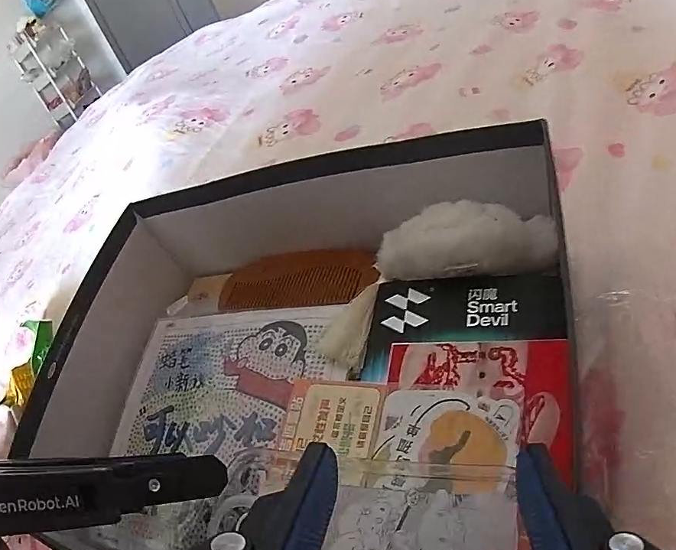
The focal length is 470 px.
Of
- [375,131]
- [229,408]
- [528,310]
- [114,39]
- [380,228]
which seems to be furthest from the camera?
[114,39]

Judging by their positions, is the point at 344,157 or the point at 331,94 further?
the point at 331,94

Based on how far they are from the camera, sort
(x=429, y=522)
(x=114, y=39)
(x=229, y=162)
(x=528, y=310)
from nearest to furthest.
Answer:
(x=429, y=522) → (x=528, y=310) → (x=229, y=162) → (x=114, y=39)

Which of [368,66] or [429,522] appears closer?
[429,522]

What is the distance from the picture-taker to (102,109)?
117.5 centimetres

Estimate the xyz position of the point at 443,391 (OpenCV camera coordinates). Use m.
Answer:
(0.049, 0.054, 0.212)

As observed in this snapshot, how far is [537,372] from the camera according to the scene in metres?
0.20

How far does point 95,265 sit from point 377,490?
24.4 cm

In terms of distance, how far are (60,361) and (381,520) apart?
22.4cm

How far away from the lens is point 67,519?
0.376 ft

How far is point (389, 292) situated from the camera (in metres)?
0.26

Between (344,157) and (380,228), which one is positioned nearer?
(344,157)

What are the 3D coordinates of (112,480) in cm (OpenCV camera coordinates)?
(-7.8, 6.4, 13.3)

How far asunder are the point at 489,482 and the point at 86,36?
3276mm

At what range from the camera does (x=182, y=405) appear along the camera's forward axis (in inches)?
10.92

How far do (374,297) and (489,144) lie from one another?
0.348 feet

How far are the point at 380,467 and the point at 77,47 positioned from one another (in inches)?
124.36

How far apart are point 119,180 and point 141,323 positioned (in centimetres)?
40.9

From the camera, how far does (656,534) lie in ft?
0.47

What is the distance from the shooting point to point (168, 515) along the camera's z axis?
23.3 cm

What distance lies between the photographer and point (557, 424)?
0.18 meters

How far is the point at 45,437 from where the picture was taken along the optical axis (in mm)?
244

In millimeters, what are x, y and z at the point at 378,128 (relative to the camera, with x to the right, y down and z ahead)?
(39, -157, 486)
